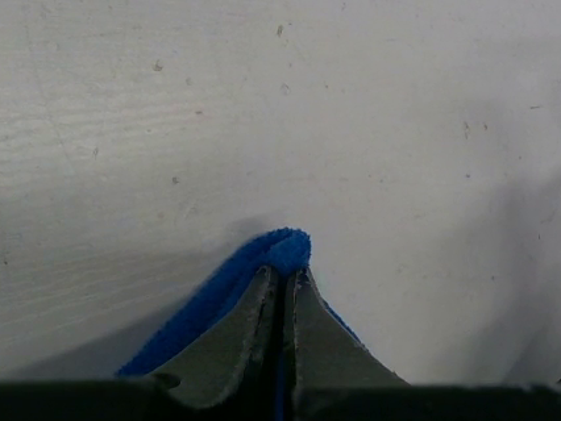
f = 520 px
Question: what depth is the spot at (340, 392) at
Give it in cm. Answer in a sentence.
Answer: The spot at (340, 392) sits about 3.4 centimetres away.

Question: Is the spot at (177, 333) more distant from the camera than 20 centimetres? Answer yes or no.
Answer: no

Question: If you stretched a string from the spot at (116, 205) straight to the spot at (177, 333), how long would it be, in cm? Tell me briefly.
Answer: About 3.7 centimetres.

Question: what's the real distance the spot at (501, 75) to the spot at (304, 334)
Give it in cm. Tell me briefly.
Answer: About 19.4 centimetres apart.

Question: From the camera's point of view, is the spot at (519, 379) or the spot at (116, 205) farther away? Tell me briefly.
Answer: Looks like the spot at (519, 379).

